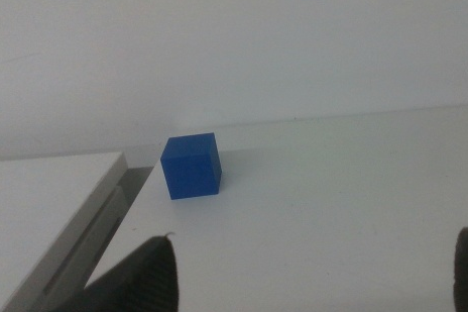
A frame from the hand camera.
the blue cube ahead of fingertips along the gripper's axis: 330 millimeters
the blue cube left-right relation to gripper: left
